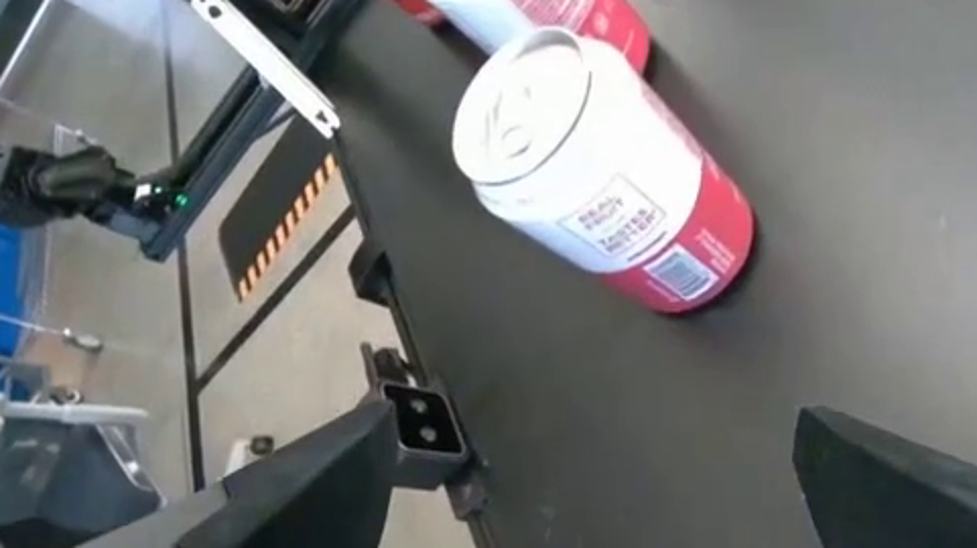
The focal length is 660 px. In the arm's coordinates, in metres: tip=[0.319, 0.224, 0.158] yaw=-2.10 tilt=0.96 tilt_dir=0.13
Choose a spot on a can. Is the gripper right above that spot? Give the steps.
Can: pixel (585, 165)
Where the gripper would land: (880, 484)
Gap right in the image ~ -0.039 m
Gap up in the image ~ 0.089 m
Image right, in the arm's axes = (cos(yaw), sin(yaw)) = (cos(-2.10), sin(-2.10)) = (-0.505, -0.863)
Image up, in the arm's axes = (-sin(yaw), cos(yaw)) = (0.863, -0.505)
Move = gap right * image right + gap up * image up = -0.039 * (-0.505, -0.863) + 0.089 * (0.863, -0.505) = (0.097, -0.011) m
New position = tip + move = (0.319, 0.224) + (0.097, -0.011) = (0.416, 0.213) m
Length of the move = sqrt(0.097**2 + (-0.011)**2) = 0.098 m
Lined up (within 0.02 m)? 0.098 >= 0.02, so no
